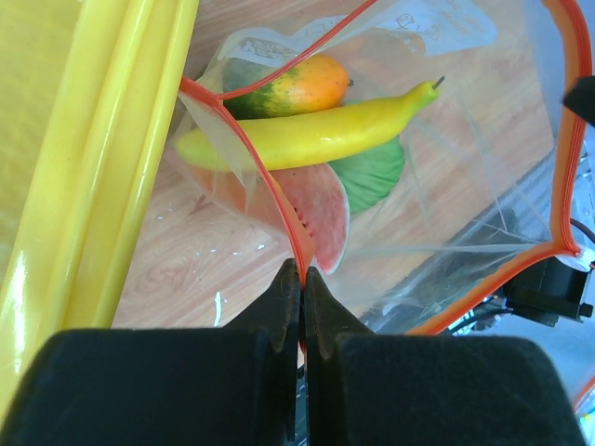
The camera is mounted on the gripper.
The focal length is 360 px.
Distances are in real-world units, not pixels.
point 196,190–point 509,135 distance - 17 inches.
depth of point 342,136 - 10 inches.
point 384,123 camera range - 10 inches.
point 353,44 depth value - 15 inches.
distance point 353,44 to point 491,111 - 9 inches.
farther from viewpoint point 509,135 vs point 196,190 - Point 509,135.
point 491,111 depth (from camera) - 19 inches.
